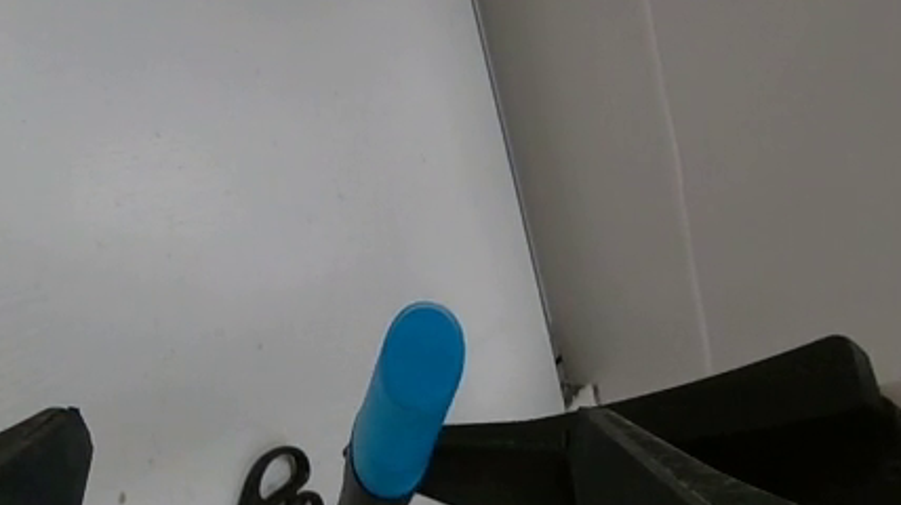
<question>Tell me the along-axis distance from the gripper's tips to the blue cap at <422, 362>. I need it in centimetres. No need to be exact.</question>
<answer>roughly 1 centimetre</answer>
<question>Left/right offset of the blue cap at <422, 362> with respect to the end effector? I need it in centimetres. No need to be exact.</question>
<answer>right: 2 centimetres</answer>
